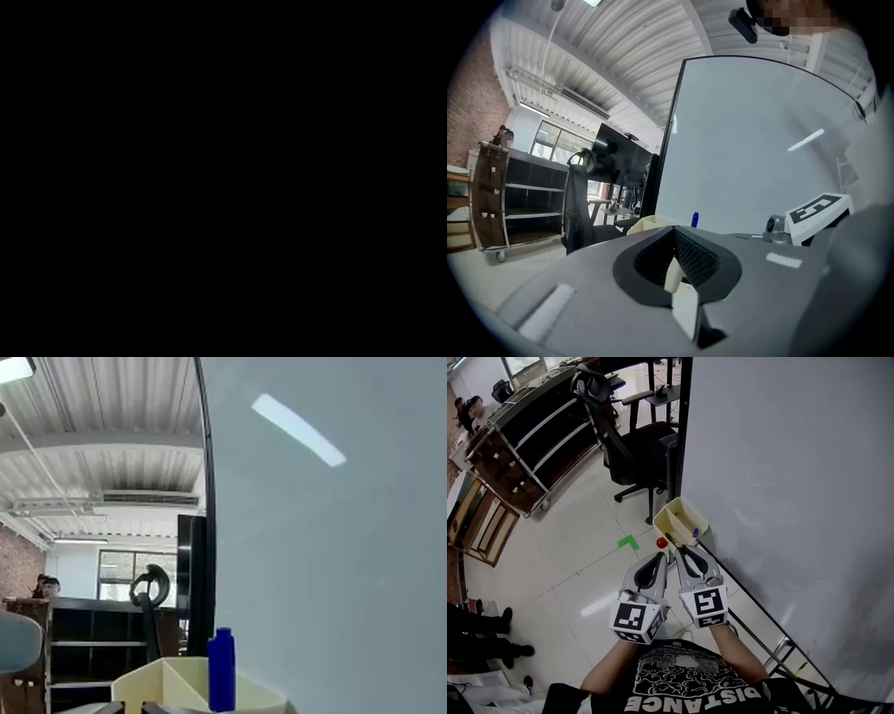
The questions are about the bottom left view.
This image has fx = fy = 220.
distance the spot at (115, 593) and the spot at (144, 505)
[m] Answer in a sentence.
The Euclidean distance from the spot at (115, 593) to the spot at (144, 505) measures 1.87 m.
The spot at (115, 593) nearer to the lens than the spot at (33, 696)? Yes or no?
no
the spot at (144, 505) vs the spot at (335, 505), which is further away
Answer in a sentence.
Between the spot at (144, 505) and the spot at (335, 505), the one lying at greater depth is the spot at (144, 505).
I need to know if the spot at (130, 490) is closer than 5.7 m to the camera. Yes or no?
yes
